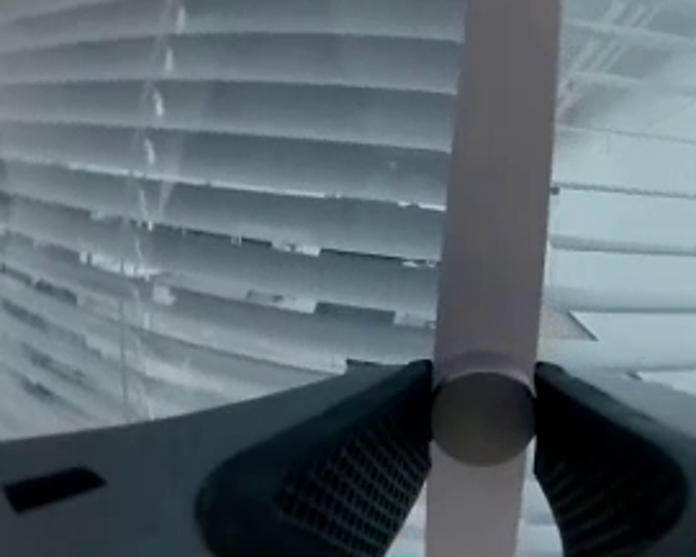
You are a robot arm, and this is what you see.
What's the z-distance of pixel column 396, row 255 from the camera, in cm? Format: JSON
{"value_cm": 15.6}
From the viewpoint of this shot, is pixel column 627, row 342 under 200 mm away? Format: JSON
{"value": true}
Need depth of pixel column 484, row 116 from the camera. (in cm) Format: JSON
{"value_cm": 10.7}
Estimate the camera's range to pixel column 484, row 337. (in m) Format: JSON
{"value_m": 0.113}
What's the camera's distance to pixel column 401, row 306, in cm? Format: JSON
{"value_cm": 16.0}
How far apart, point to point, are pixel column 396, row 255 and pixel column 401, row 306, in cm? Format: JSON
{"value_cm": 2.1}
